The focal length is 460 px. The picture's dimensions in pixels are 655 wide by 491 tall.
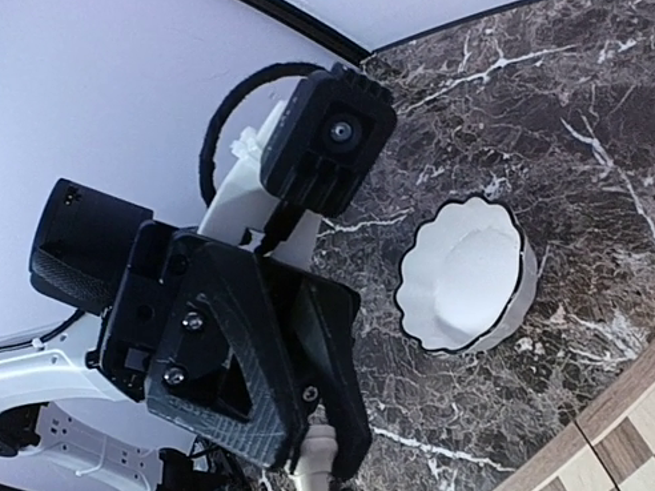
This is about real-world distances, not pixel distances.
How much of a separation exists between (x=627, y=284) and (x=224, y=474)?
0.593 m

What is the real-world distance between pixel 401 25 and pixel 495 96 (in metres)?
0.297

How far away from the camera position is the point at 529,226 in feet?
1.228

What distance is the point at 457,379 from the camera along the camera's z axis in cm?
37.8

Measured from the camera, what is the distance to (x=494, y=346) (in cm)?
35.8

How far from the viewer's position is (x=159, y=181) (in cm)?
70.9

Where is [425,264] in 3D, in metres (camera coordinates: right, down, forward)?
(0.094, 0.017, 0.431)

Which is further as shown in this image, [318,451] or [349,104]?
[349,104]

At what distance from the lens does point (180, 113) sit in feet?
2.331

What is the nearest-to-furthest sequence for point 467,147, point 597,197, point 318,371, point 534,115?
point 318,371
point 597,197
point 534,115
point 467,147

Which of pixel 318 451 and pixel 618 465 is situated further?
pixel 618 465

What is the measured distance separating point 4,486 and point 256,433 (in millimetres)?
855

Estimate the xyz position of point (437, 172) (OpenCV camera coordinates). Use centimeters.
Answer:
(12.5, -8.3, 50.7)

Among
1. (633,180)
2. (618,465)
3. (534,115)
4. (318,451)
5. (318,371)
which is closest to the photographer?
(318,451)

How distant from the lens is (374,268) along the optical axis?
0.541 meters

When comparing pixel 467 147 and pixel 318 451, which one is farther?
pixel 467 147

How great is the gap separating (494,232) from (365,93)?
0.277 meters

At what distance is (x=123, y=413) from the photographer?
70.5 cm

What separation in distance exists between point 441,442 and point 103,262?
307 millimetres

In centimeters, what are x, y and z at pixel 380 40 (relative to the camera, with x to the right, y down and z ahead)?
(9.8, -36.3, 75.5)

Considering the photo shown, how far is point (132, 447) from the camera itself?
1.614ft

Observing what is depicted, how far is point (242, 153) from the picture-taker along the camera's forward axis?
180 mm

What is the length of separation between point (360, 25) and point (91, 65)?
454 mm
